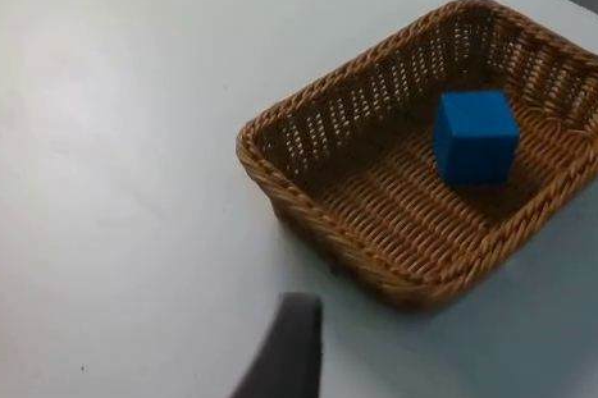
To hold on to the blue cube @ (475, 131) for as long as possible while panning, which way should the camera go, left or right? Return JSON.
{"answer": "right"}
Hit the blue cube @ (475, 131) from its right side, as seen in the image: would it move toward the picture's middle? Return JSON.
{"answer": "yes"}
